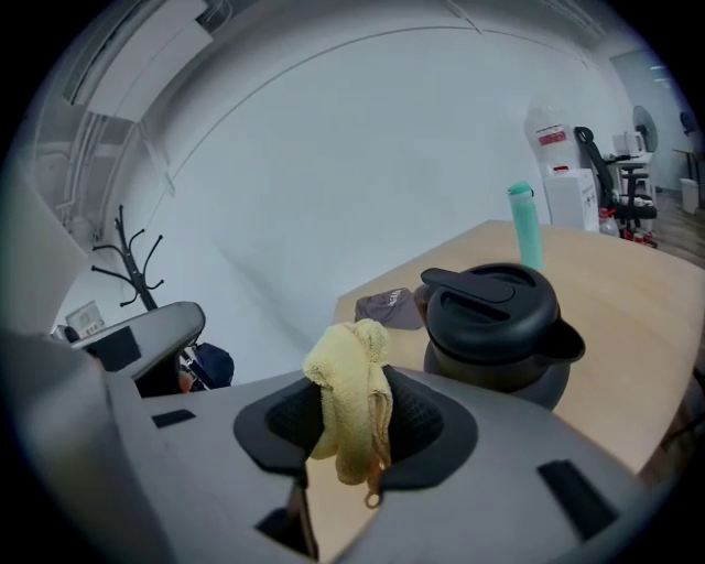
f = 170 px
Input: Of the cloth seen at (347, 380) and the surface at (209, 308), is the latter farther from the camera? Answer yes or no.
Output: yes
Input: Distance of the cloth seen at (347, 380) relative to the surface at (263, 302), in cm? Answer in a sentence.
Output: The cloth seen at (347, 380) lies at a distance from the surface at (263, 302) of about 116.1 centimetres.
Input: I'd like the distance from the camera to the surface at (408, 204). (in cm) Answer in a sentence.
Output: From the lens, the surface at (408, 204) is about 82.4 centimetres away.
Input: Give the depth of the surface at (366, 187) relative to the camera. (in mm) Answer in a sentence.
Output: From the lens, the surface at (366, 187) is about 807 millimetres away.
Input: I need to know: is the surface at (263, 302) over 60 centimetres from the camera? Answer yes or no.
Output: yes
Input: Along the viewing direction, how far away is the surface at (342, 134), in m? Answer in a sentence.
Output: In camera coordinates, the surface at (342, 134) has a depth of 0.716 metres.
